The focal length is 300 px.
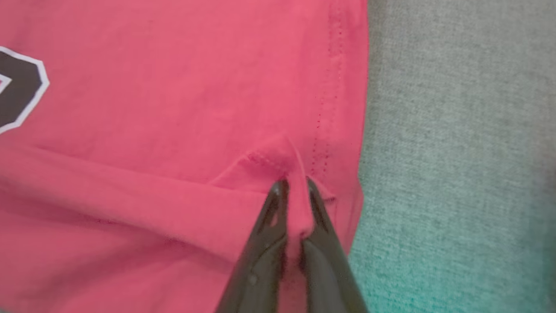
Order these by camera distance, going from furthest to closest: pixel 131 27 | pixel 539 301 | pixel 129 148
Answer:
pixel 131 27 → pixel 129 148 → pixel 539 301

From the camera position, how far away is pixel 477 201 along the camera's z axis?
10.6 cm

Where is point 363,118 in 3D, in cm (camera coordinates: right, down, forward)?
(3.4, -1.5, 11.7)

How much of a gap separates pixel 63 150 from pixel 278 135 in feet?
0.296

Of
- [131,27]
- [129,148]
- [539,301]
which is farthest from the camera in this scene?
[131,27]

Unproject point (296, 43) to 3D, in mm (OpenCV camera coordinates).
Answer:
(9, -51, 135)

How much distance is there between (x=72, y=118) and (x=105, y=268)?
66 mm

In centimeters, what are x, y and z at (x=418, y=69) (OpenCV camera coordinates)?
(6.2, -3.8, 12.9)

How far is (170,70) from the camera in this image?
135 mm

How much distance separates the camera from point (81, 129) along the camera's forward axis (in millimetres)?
128

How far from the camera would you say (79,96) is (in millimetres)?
134

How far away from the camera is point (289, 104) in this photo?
0.404ft

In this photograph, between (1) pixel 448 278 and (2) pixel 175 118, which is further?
(2) pixel 175 118

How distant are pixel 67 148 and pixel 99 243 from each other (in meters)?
0.045

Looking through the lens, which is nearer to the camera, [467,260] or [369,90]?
[467,260]

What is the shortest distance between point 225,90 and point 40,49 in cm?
9.5

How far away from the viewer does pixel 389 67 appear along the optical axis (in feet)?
0.429

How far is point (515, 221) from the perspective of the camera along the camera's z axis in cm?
10.2

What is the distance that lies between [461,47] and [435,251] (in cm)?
9.3

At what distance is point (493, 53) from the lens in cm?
13.0

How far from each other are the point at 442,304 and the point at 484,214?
0.036m

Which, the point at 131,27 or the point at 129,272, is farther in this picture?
the point at 131,27

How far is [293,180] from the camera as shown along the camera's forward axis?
0.336ft
